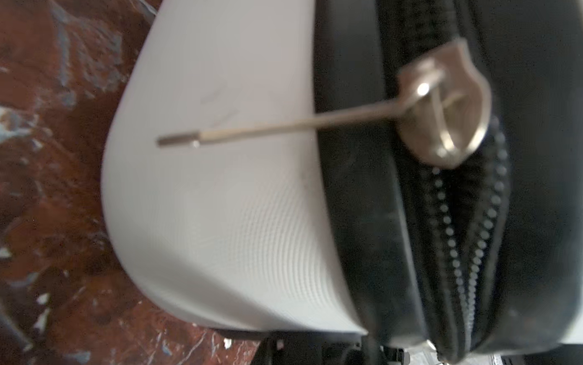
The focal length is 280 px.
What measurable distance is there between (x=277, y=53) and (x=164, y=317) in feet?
0.354

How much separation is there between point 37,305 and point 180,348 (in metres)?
0.056

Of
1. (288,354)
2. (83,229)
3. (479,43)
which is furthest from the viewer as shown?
(83,229)

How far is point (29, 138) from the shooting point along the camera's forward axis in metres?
0.092

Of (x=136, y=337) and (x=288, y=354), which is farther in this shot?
(x=136, y=337)

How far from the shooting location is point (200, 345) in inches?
5.31

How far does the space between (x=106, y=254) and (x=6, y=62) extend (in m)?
0.059

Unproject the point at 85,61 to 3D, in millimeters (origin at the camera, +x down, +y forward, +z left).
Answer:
(-40, 110, 72)

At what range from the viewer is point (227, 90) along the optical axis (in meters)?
0.068

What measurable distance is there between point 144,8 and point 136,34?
0.015 metres

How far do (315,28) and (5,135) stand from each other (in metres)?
0.089

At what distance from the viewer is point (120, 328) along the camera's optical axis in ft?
0.344

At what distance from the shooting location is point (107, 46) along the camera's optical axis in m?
0.118

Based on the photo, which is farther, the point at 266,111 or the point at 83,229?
the point at 83,229

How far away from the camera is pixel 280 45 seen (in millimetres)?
66

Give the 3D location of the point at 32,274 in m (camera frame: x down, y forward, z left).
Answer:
(0.024, 0.087, 0.072)

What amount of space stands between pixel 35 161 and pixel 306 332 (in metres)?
0.093

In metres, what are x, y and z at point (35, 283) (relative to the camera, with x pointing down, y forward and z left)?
(0.027, 0.087, 0.072)

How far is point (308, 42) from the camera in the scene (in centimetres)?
6.4

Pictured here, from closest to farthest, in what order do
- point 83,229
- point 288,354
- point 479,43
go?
point 479,43 < point 288,354 < point 83,229

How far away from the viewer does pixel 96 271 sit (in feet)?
0.332

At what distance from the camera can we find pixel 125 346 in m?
0.105

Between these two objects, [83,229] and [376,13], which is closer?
[376,13]
